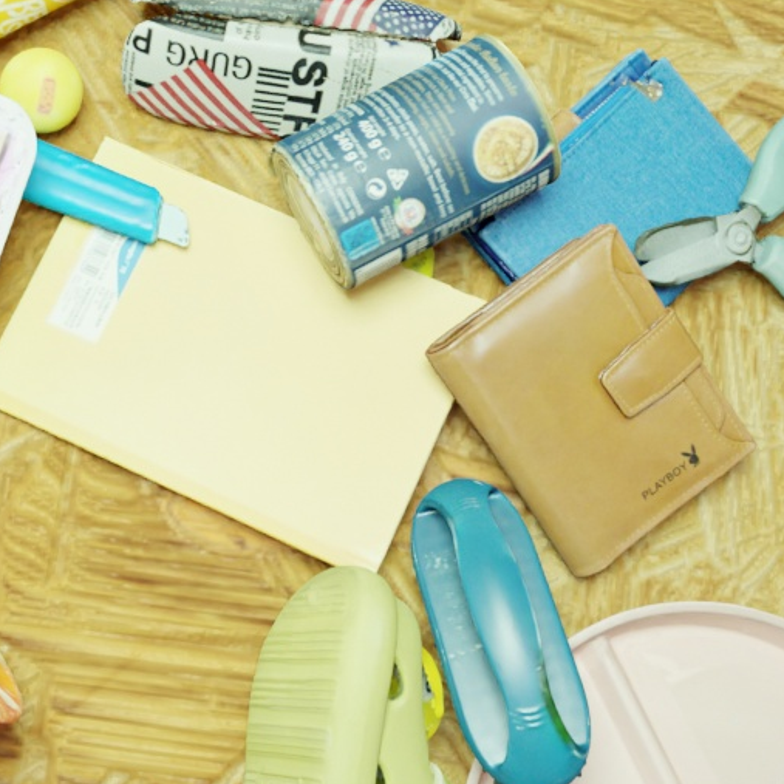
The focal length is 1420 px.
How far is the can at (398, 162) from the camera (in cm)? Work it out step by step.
Edges: (299, 224), (540, 95)
Physical size ≈ 12.3 cm
Size in the image = √((540 - 299)² + (224 - 95)²) = 273 px
Distance from the camera = focal length · physical size / size in the image = 1420 · 12.3 / 273 = 64.0 cm
